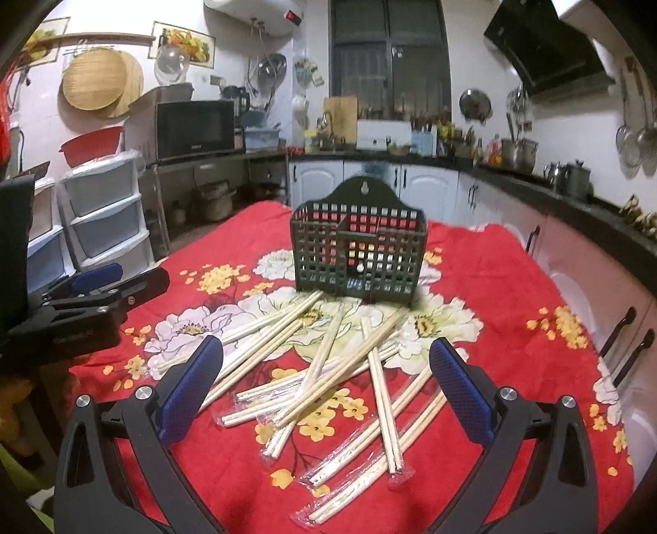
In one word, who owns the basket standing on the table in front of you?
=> Unknown
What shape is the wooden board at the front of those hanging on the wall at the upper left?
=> The front wooden board is round.
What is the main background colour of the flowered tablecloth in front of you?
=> The tablecloth is mainly red.
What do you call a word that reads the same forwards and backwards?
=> A word that reads the same in both directions is called a palindrome.
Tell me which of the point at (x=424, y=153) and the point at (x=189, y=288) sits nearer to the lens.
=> the point at (x=189, y=288)
